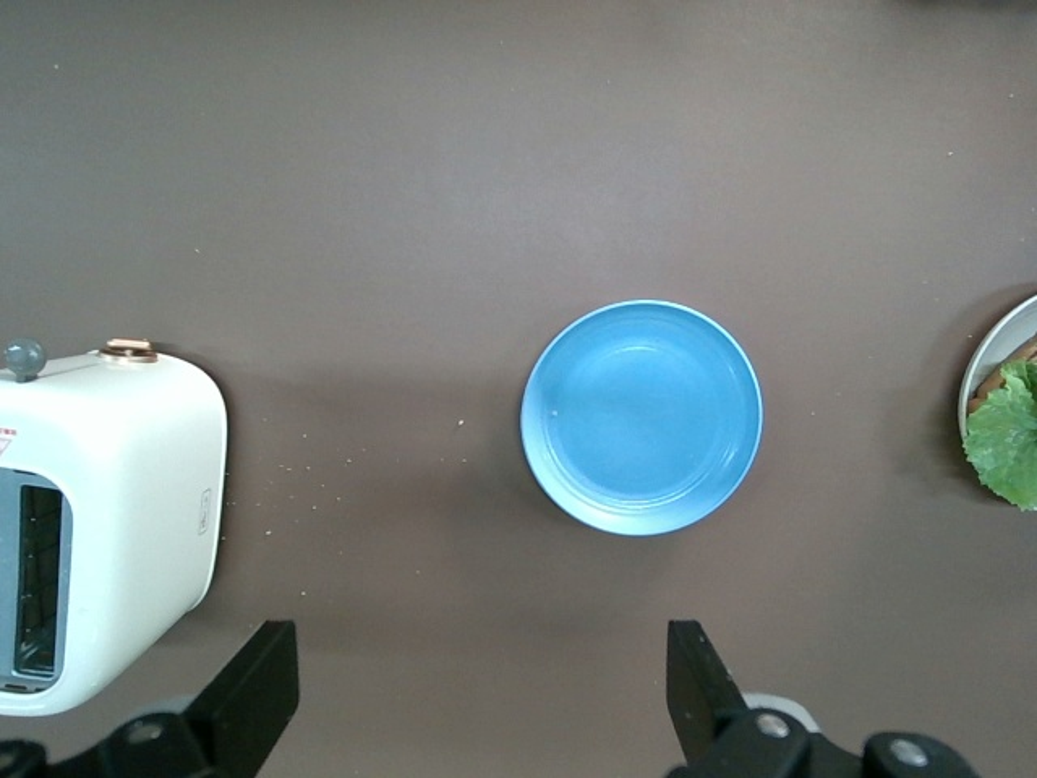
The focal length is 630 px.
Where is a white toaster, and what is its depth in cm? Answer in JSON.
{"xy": [114, 436], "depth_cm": 39.0}
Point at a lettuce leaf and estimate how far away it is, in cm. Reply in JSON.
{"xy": [1002, 425], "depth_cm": 50.2}
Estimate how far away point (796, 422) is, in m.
0.54
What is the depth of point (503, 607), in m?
0.57
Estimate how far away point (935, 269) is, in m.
0.52
